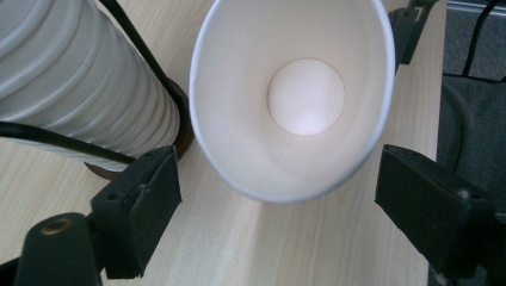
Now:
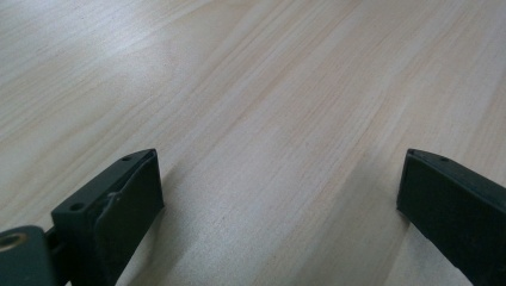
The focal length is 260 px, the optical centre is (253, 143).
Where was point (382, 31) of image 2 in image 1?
[205, 245]
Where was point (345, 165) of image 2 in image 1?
out of view
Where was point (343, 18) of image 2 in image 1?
[178, 241]
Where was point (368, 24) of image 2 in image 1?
[195, 241]
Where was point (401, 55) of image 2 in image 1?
[220, 265]
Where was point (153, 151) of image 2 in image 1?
on the gripper
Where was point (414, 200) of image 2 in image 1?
on the gripper
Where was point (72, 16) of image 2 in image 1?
out of view
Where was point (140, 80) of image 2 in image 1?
out of view
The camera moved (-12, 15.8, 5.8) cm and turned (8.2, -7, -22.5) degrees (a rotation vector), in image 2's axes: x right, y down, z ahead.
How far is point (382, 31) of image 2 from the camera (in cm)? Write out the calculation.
Same point in image 1: (205, 245)
Lens distortion: small
Corrected for the turn = (205, 245) rotated by (-8.2, 7, 22.5) degrees = (191, 265)
Disparity in y = 265 - 31 = 234 px
Pixels from centre = 265 - 143 = 122 px
Depth = (focal length · move down - pixels from centre · move ahead) / disparity = (260 · 15.8 - 122 · 5.8) / 234 = (4108 - 707.6) / 234 = 3400.4 / 234 = 14.5 cm
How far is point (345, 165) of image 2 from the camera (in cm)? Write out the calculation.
Same point in image 1: out of view, so can't triangulate
Depth ≈ 10.7 cm
